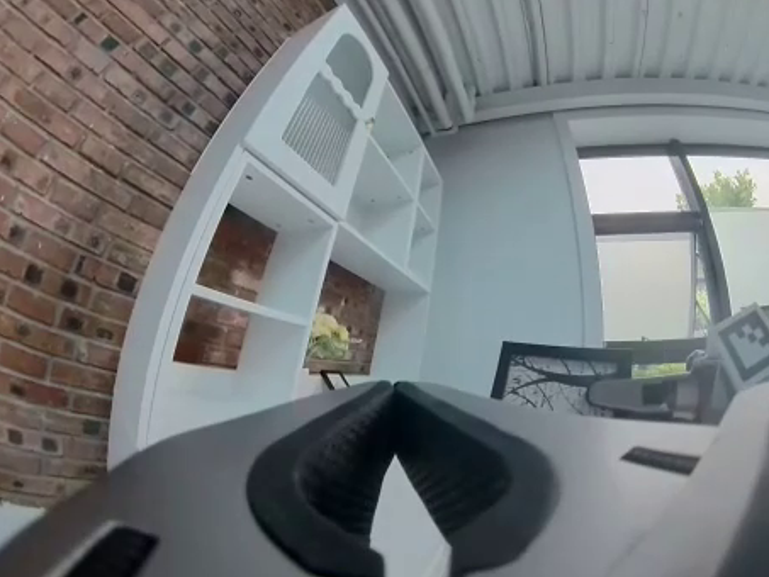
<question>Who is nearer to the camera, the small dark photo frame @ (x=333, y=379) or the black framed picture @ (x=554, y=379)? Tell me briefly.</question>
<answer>The black framed picture.</answer>
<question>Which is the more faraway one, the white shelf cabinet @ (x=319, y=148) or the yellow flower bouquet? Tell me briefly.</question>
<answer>The more distant is the yellow flower bouquet.</answer>
